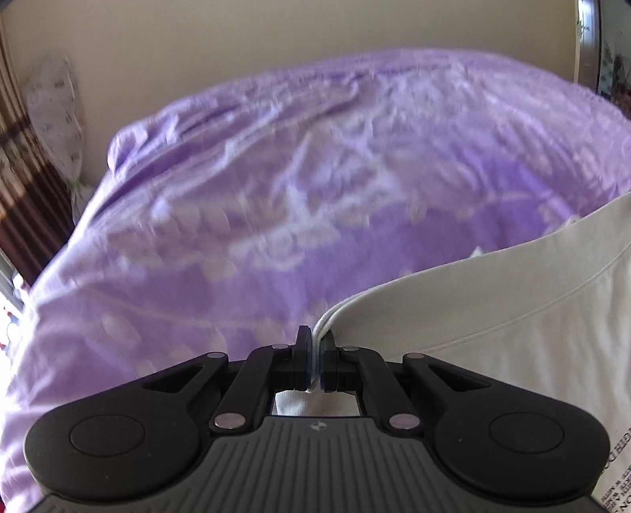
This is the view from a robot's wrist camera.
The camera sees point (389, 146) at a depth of 37.8 centimeters.
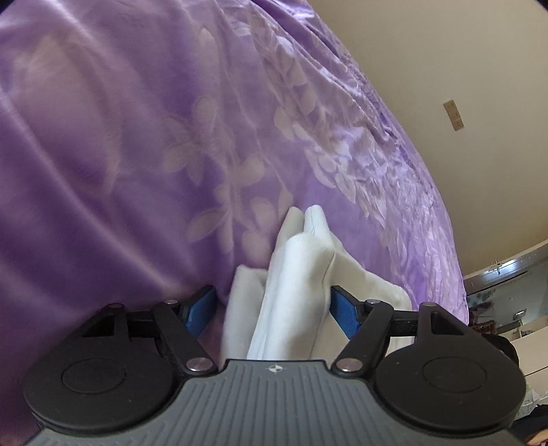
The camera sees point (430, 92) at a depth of 130.6 centimeters.
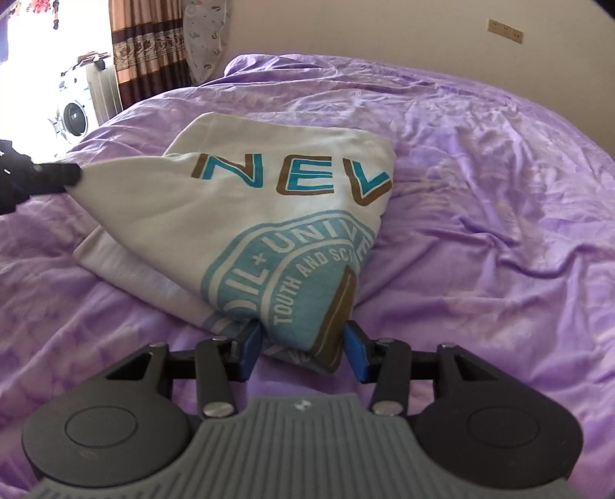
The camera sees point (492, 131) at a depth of 46.0 centimeters.
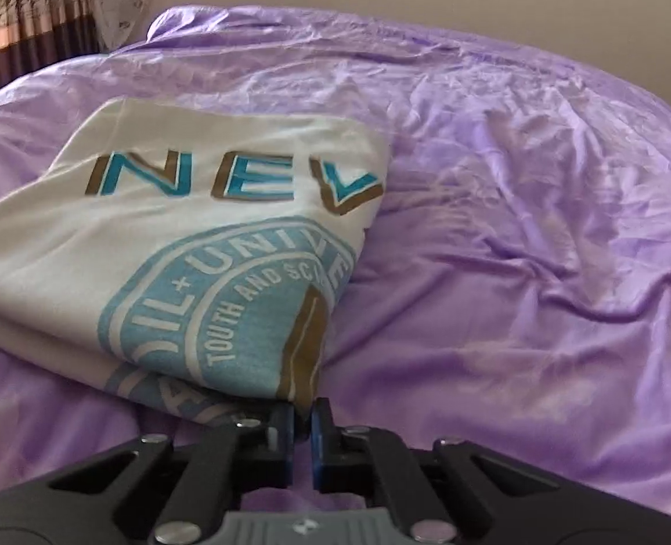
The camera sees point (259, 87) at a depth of 49.6 centimeters.
